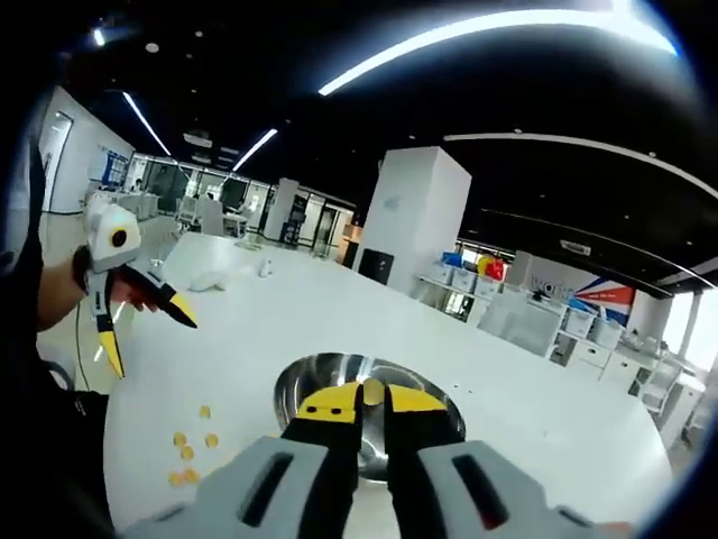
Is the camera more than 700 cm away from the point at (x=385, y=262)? nope
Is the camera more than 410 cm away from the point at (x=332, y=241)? yep
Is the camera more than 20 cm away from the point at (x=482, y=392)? yep
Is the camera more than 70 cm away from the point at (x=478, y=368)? nope
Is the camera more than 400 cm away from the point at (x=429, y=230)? nope
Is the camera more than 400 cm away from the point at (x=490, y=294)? nope
